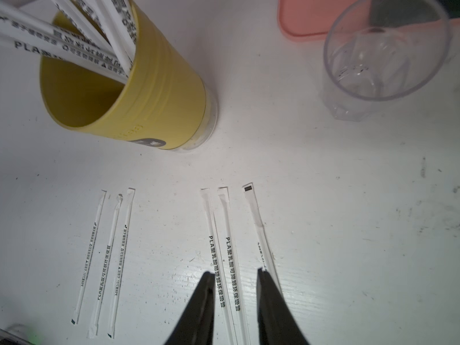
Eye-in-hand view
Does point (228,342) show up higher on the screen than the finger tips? No.
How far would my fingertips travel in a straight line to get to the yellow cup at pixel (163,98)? 15.1 centimetres.
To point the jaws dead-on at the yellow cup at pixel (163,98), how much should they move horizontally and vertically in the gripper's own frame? 6.5 centimetres to the left, 6.4 centimetres up.
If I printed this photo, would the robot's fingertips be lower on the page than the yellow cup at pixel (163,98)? Yes.
